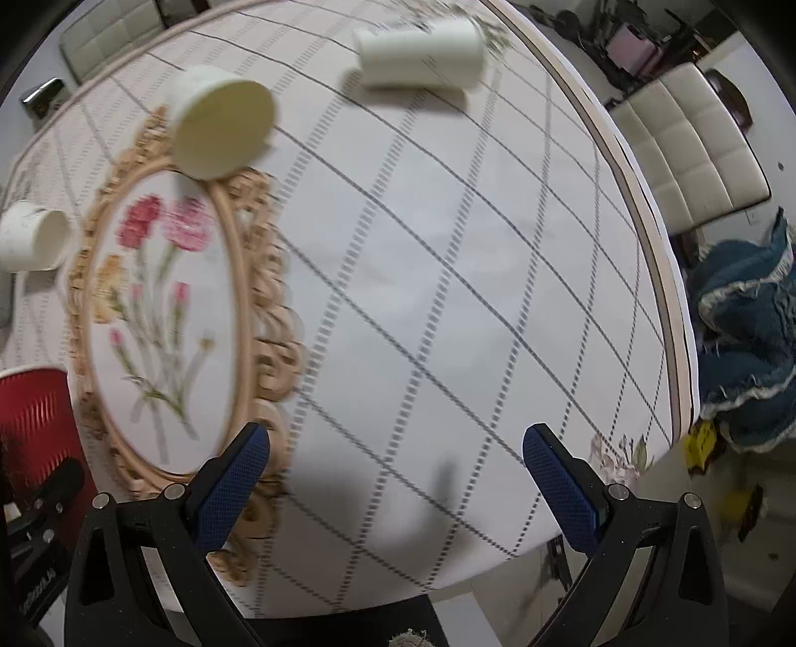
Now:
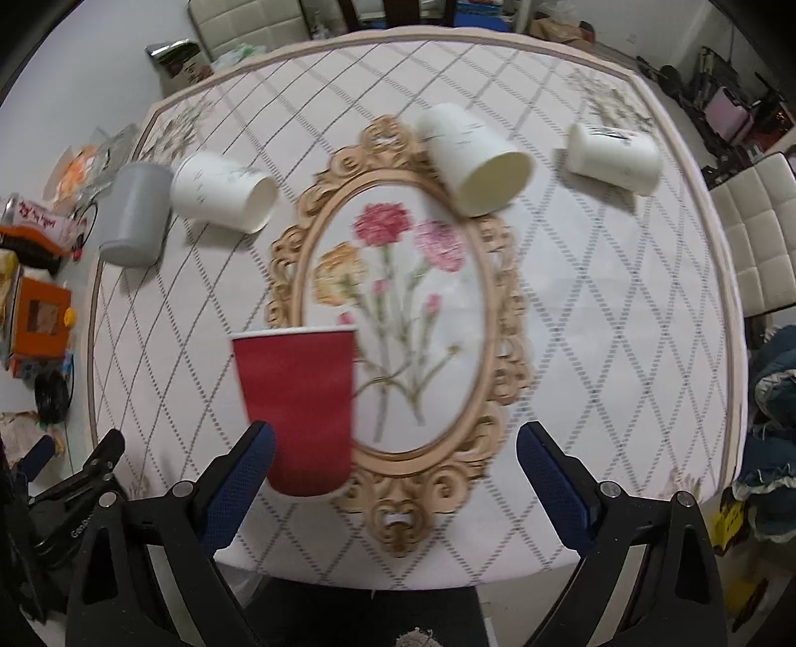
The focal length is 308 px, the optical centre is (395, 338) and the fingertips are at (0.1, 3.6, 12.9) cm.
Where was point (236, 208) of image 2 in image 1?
[28, 251]
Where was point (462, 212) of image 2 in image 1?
[199, 178]
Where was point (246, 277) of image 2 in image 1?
[56, 315]
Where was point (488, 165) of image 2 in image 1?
[197, 111]
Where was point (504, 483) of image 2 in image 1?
[313, 500]
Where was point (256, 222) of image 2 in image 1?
[54, 257]
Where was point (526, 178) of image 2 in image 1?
[273, 110]
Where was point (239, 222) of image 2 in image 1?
[36, 263]
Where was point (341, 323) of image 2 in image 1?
[112, 340]
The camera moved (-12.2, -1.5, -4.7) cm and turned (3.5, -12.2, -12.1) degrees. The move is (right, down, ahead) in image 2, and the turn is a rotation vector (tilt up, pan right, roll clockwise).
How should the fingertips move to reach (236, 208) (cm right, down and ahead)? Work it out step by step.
In image 1: (28, 251)
Lens distortion: too large to triangulate
Depth ≈ 20.9 cm
Right of the camera ≈ -12.9 cm
Down from the camera ≈ -10.5 cm
From the fingertips = (right, down, depth) − fingertips = (-12.9, -10.5, 20.9) − (0.1, 3.6, 12.9) = (-13.0, -14.1, 8.0) cm
Between the fingers? no
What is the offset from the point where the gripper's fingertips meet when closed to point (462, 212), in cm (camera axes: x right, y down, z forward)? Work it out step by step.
In image 1: (199, 178)
Lens distortion: too large to triangulate
Depth ≈ 22.7 cm
Right of the camera ≈ 5.3 cm
Down from the camera ≈ -10.1 cm
From the fingertips = (right, down, depth) − fingertips = (5.3, -10.1, 22.7) − (0.1, 3.6, 12.9) = (5.2, -13.7, 9.8) cm
Between the fingers? no
